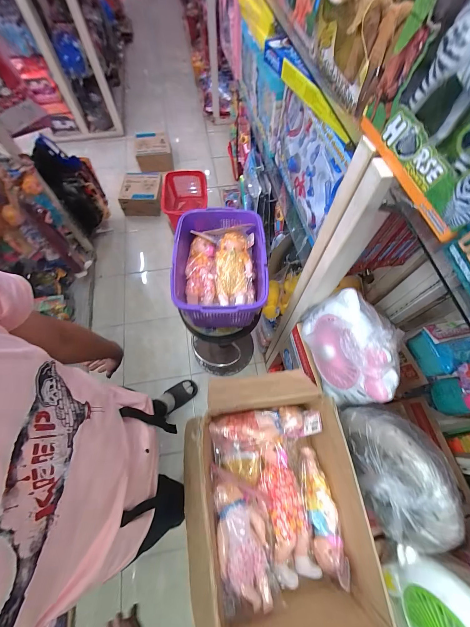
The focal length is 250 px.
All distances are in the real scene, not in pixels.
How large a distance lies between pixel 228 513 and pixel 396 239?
0.76 meters

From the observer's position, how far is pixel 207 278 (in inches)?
33.82

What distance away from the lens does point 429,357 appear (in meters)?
0.89

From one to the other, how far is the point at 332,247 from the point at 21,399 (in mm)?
547

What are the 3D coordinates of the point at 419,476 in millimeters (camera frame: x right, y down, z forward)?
(314, 277, 426)

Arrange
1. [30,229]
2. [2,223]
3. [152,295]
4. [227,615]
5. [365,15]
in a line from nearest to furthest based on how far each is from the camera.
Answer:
[365,15] → [227,615] → [2,223] → [30,229] → [152,295]

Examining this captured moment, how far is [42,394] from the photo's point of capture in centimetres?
26.6

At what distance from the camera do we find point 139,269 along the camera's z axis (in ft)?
5.94

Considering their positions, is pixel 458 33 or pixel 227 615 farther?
pixel 227 615

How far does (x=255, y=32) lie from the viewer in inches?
30.91

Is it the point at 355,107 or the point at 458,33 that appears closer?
the point at 458,33

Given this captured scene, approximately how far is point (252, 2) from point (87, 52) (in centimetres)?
187.8

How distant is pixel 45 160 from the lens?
4.648ft

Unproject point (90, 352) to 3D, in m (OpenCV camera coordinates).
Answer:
(-0.318, 0.086, 0.549)

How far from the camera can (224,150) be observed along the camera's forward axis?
210.8cm

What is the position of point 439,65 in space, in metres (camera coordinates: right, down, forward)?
(0.228, -0.277, 0.279)

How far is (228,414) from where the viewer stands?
27.65 inches

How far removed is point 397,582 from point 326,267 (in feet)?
2.17

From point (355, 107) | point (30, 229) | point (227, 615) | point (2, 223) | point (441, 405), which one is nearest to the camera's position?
point (355, 107)

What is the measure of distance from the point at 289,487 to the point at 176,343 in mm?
1062

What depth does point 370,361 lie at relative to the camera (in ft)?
1.61

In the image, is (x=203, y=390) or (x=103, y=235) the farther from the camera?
(x=103, y=235)

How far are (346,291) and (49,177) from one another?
1781 millimetres
